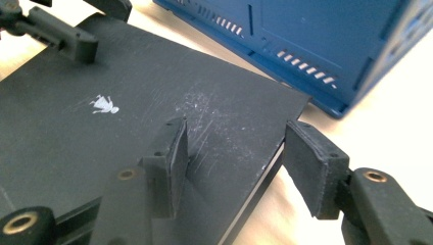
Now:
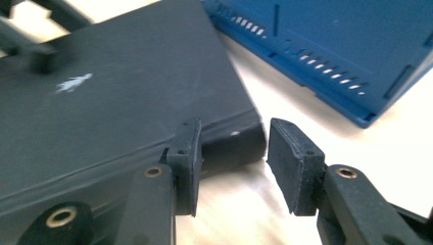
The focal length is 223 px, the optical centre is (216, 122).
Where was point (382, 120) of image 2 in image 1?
[356, 111]
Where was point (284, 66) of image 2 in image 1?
[262, 64]
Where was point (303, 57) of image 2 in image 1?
[279, 54]
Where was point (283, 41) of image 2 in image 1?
[259, 39]
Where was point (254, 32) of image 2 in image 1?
[233, 32]
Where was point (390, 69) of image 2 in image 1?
[355, 63]
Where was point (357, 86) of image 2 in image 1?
[330, 80]
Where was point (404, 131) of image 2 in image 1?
[376, 120]
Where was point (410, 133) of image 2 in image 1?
[381, 122]
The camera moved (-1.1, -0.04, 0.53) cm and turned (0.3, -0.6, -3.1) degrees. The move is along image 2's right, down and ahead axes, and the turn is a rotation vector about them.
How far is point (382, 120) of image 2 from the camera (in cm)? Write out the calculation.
Match in image 1: (356, 111)
Lens distortion: small
Corrected for the turn = (356, 111) rotated by (-0.3, 0.6, 3.1) degrees = (360, 120)
Parallax in x = 360 − 382 = -22 px
Pixels from centre = 360 − 216 = 144 px
Depth = (focal length × move right − pixels from centre × move ahead) ÷ parallax = (223 × (-1.1) − 144 × 0.53) ÷ (-22) = (-245.3 − 76.32) ÷ (-22) = -321.62 ÷ (-22) = 14.6 cm
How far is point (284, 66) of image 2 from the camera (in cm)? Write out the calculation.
Match in image 1: (262, 64)
Lens distortion: small
Corrected for the turn = (262, 64) rotated by (-0.3, 0.6, 3.1) degrees = (267, 68)
Parallax in x = 267 − 284 = -17 px
Pixels from centre = 267 − 216 = 51 px
Depth = (focal length × move right − pixels from centre × move ahead) ÷ parallax = (223 × (-1.1) − 51 × 0.53) ÷ (-17) = (-245.3 − 27.03) ÷ (-17) = -272.33 ÷ (-17) = 16.0 cm
